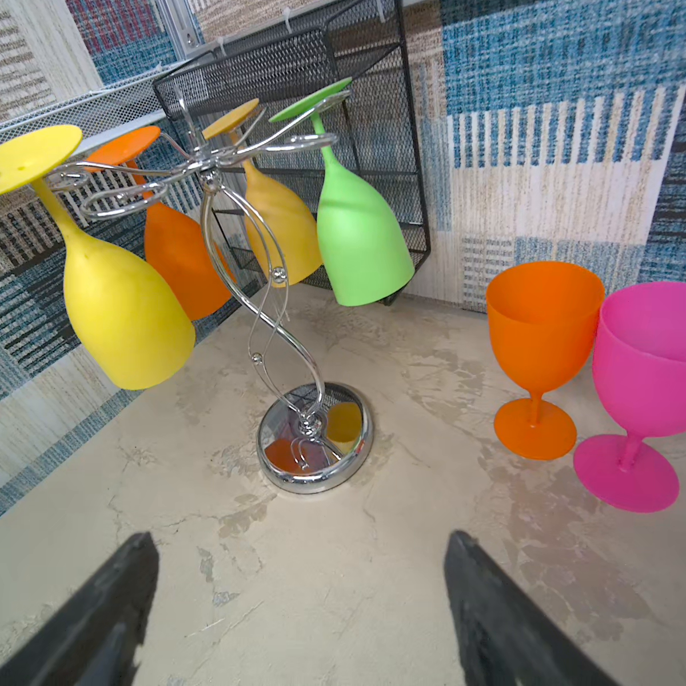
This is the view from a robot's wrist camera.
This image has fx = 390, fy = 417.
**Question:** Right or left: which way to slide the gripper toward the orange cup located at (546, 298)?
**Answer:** Confirmed: right.

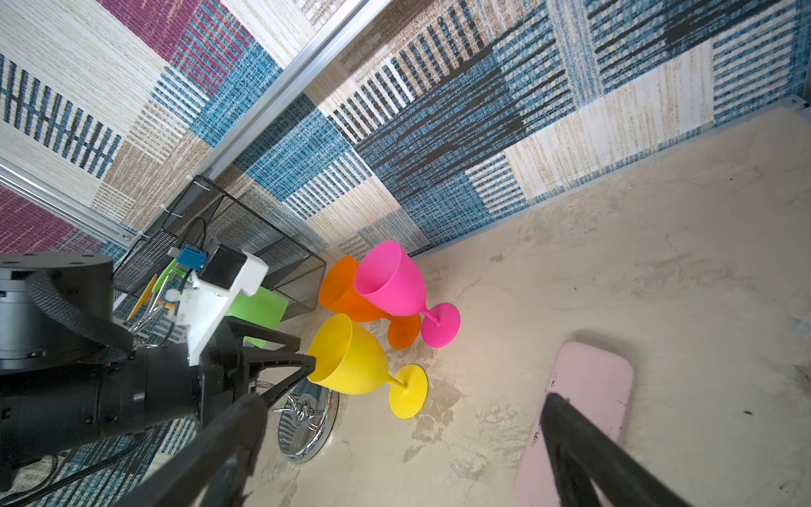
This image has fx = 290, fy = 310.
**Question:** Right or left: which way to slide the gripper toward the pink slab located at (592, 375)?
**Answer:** Confirmed: right.

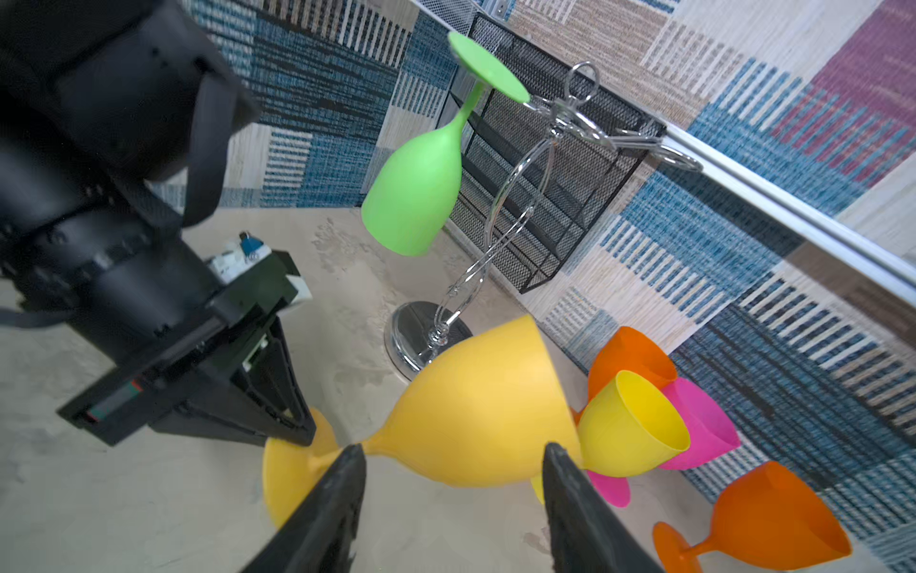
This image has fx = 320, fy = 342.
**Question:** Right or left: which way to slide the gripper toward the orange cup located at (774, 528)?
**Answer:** Confirmed: right.

